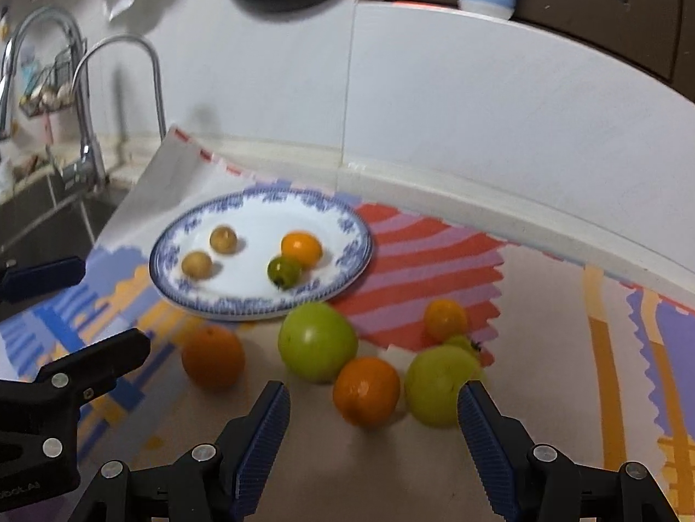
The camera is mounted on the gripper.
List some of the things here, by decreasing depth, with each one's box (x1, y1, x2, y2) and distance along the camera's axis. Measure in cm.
- small brown fruit: [210, 226, 238, 255], 28.8 cm
- orange fruit: [281, 231, 323, 268], 28.0 cm
- blue and white plate: [149, 187, 373, 321], 26.7 cm
- small green fruit: [267, 256, 302, 290], 26.0 cm
- small brown fruit: [181, 251, 212, 280], 25.9 cm
- orange fruit: [424, 299, 469, 343], 23.6 cm
- small green fruit: [445, 335, 482, 362], 21.6 cm
- green apple: [278, 302, 358, 383], 19.0 cm
- orange fruit: [181, 326, 245, 391], 18.0 cm
- orange fruit: [333, 357, 400, 427], 17.5 cm
- green apple: [404, 345, 484, 427], 17.3 cm

